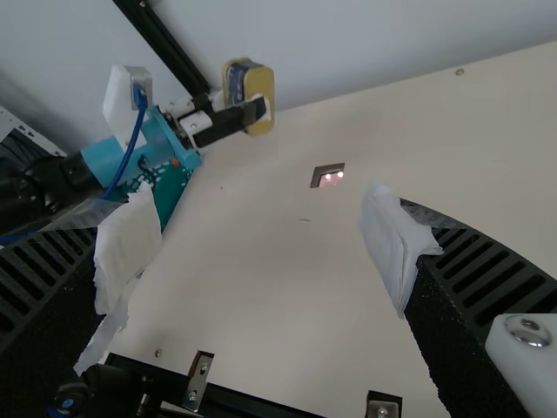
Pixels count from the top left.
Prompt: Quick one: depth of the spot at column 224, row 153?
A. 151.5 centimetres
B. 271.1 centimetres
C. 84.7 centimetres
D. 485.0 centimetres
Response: C. 84.7 centimetres

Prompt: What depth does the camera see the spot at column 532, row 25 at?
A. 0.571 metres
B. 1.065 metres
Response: A. 0.571 metres

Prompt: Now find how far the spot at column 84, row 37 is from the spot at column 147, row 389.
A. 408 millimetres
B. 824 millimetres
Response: B. 824 millimetres

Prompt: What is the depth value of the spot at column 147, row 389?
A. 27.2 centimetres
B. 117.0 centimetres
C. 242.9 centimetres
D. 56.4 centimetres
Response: D. 56.4 centimetres

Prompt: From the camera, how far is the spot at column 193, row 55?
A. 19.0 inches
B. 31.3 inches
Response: B. 31.3 inches

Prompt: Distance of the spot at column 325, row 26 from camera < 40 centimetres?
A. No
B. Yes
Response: A. No

